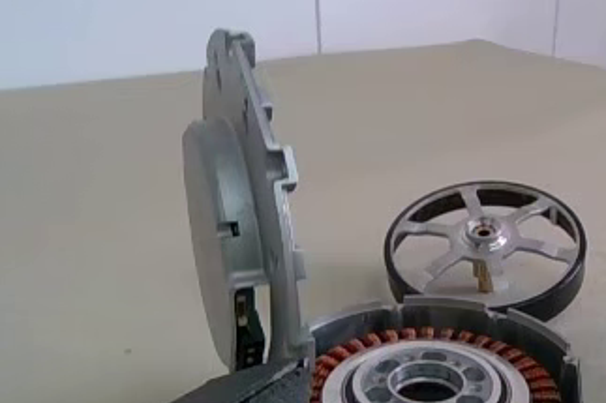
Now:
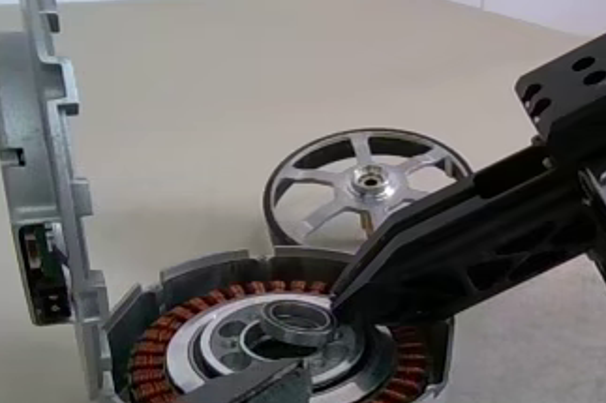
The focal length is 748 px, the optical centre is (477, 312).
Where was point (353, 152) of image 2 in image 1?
[464, 204]
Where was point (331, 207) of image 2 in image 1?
[448, 257]
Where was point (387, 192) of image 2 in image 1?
[500, 241]
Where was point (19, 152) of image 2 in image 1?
[233, 225]
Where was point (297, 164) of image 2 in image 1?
[412, 217]
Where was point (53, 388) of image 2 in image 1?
out of view
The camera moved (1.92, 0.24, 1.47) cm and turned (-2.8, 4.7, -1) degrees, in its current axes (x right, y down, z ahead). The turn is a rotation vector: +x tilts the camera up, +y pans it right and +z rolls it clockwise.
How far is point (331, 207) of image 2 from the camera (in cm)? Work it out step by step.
In image 1: (448, 257)
Lens distortion: small
Corrected for the turn = (448, 257) rotated by (2.8, -4.7, 1) degrees = (387, 219)
Shift in x = 387 - 331 = 56 px
Pixels from centre = 387 - 477 = -90 px
Depth = (focal length * move right - pixels from centre * move ahead) / shift = (748 * 1.92 - (-90) * 1.47) / 56 = (1436.16 - (-132.3)) / 56 = 1568.46 / 56 = 28.0 cm
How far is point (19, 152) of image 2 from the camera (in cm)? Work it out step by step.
In image 1: (233, 225)
Lens distortion: too large to triangulate
Estimated depth ≈ 13.2 cm
